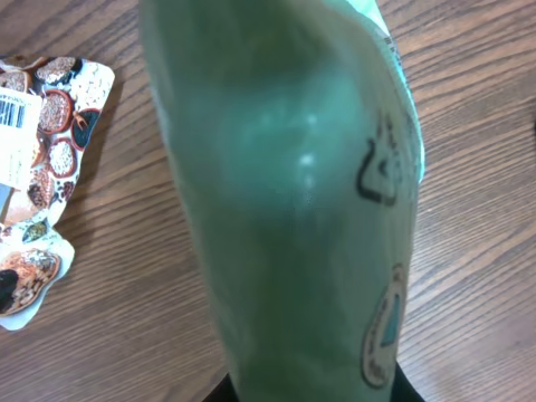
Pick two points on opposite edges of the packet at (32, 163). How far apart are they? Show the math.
Actual size ≈ 13.7 cm
Endpoints: (25, 322), (37, 56)
Size in pixels = √((37 - 25)² + (322 - 56)²) = 266 px
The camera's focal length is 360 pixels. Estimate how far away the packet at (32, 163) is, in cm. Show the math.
Distance = focal length · actual size / size in pixels = 360 · 13.7 / 266 = 18.5 cm
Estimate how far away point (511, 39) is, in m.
0.233
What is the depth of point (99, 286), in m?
0.244
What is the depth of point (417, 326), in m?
0.295
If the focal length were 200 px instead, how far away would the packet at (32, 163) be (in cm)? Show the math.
Distance = focal length · actual size / size in pixels = 200 · 13.7 / 266 = 10.3 cm
